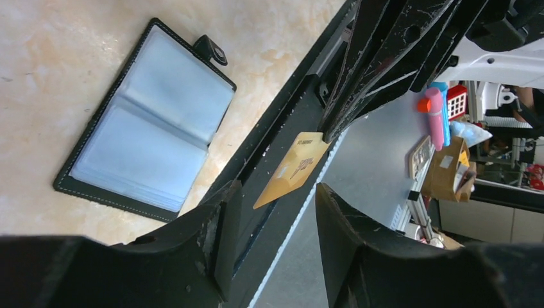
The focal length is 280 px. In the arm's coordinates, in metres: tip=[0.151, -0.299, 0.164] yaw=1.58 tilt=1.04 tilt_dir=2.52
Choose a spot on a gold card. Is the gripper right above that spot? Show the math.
Gold card: at (308, 147)
Going straight down, the gripper lands at: (164, 163)
Offset right in the image ≈ 0.039 m
Offset up in the image ≈ 0.020 m
Image right, in the arm's axes = (cos(yaw), sin(yaw)) = (cos(1.58), sin(1.58)) = (-0.009, 1.000)
Image up, in the arm's axes = (-sin(yaw), cos(yaw)) = (-1.000, -0.009)
Move = offset right × image right + offset up × image up = 0.039 × (-0.009, 1.000) + 0.020 × (-1.000, -0.009) = (-0.020, 0.039) m
Goal = tip + move = (0.151, -0.299) + (-0.020, 0.039) = (0.131, -0.260) m
Distance to move = √((-0.020)² + 0.039²) = 0.044 m
Lined up (within 0.02 m)? 0.044 ≥ 0.02, so no
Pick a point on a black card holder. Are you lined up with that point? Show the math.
Black card holder: at (206, 51)
Going straight down, the gripper lands at: (164, 163)
Offset right in the image ≈ 0.044 m
Offset up in the image ≈ 0.106 m
Image right, in the arm's axes = (cos(yaw), sin(yaw)) = (cos(1.58), sin(1.58)) = (-0.009, 1.000)
Image up, in the arm's axes = (-sin(yaw), cos(yaw)) = (-1.000, -0.009)
Move = offset right × image right + offset up × image up = 0.044 × (-0.009, 1.000) + 0.106 × (-1.000, -0.009) = (-0.106, 0.043) m
Goal = tip + move = (0.151, -0.299) + (-0.106, 0.043) = (0.045, -0.256) m
Distance to move = √((-0.106)² + 0.043²) = 0.114 m
Lined up (within 0.02 m)? 0.114 ≥ 0.02, so no
